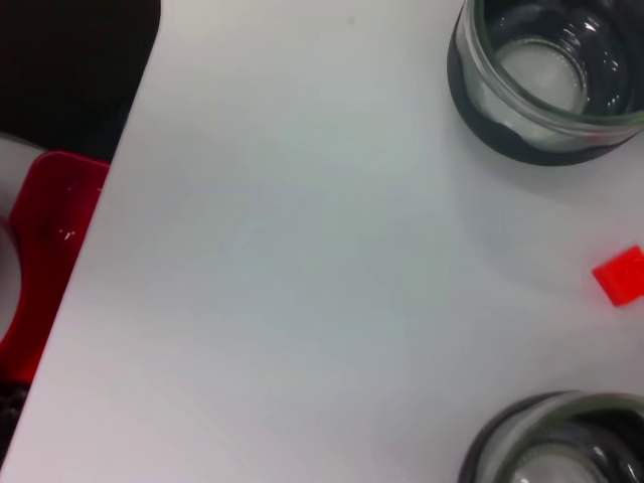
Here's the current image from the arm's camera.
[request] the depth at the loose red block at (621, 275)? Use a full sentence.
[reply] Seen from the camera, the loose red block at (621, 275) lies at a depth of 222mm.
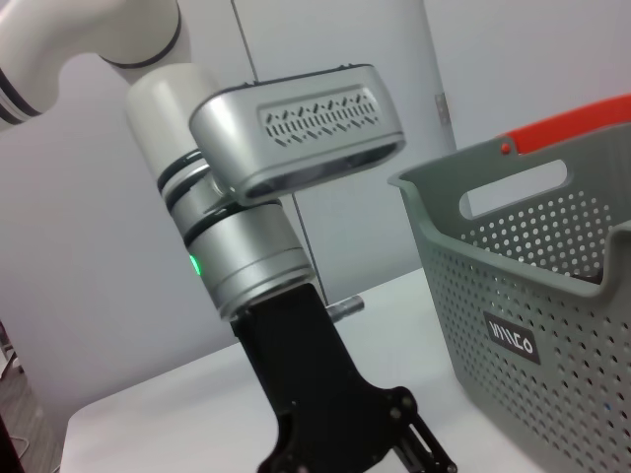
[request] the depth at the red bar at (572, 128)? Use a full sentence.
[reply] Seen from the camera, the red bar at (572, 128) lies at a depth of 553mm.
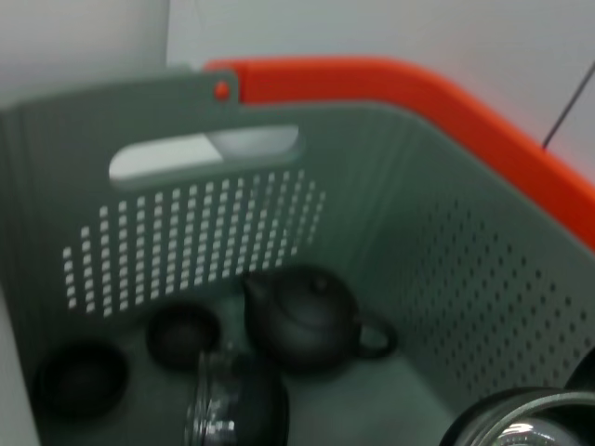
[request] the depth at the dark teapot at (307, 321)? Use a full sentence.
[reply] Seen from the camera, the dark teapot at (307, 321) lies at a depth of 369mm.
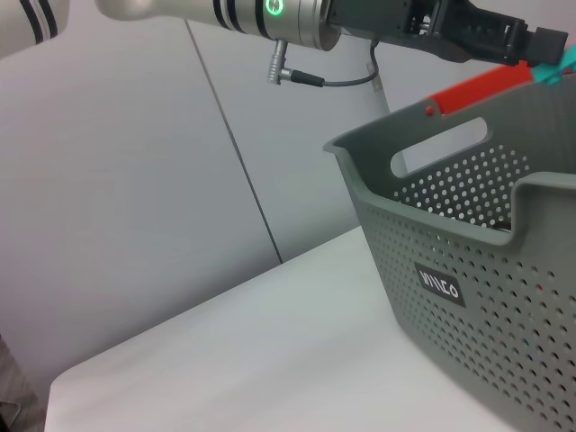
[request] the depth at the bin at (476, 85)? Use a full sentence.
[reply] Seen from the camera, the bin at (476, 85) lies at a depth of 549mm.
